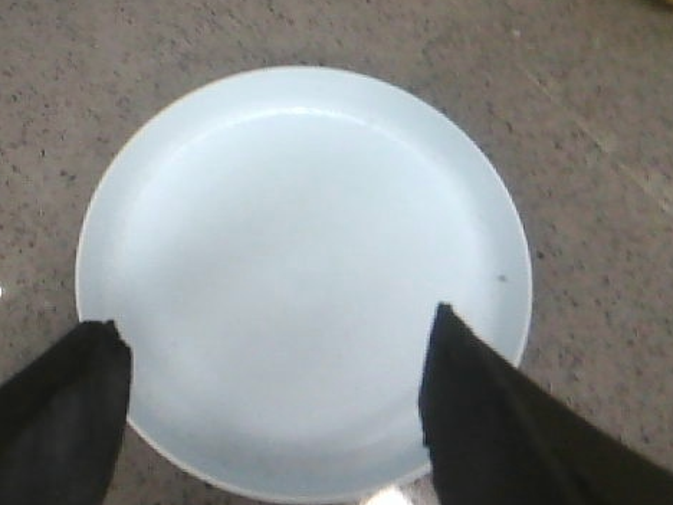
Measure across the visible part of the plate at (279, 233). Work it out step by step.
Real span ~ 18.1 cm
Edges: (157, 450), (439, 113)
Apparent span = sqrt((439 - 157)**2 + (450 - 113)**2) = 439 px
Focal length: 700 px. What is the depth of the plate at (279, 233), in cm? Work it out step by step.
Depth = focal length * real span / apparent span = 700 * 18.1 / 439 = 28.9 cm
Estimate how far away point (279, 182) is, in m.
0.310
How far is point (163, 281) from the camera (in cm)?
29.2
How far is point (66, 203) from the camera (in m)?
0.305
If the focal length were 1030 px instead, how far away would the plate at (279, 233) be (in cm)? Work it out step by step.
Depth = focal length * real span / apparent span = 1030 * 18.1 / 439 = 42.5 cm
